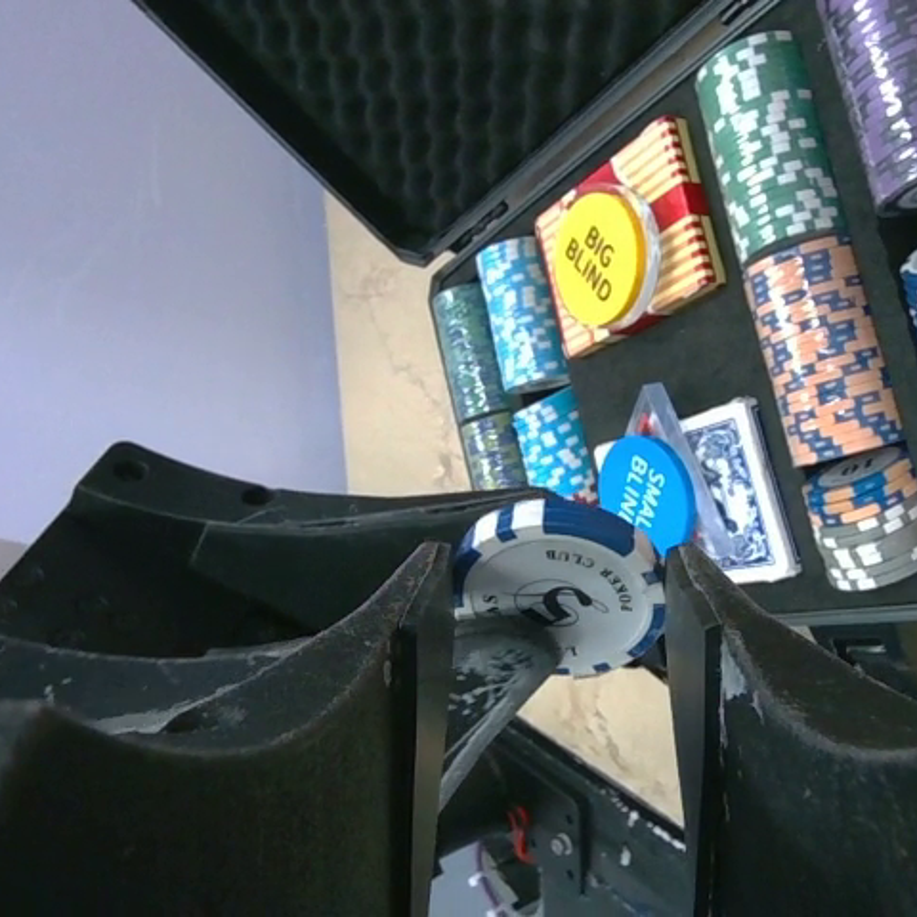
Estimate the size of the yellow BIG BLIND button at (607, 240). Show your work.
Real size ≈ 5.0 cm
Edges: (598, 324), (613, 190)
Size in the image = √((613 − 598)² + (324 − 190)²) = 135 px
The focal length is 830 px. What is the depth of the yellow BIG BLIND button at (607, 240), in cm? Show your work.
Distance from the camera = focal length × real size ÷ size in the image = 830 × 5.0 ÷ 135 = 30.7 cm
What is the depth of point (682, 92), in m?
0.302
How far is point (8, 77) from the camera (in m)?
0.587
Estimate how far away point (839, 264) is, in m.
0.256
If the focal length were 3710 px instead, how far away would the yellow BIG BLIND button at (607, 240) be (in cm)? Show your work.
Distance from the camera = focal length × real size ÷ size in the image = 3710 × 5.0 ÷ 135 = 137.4 cm
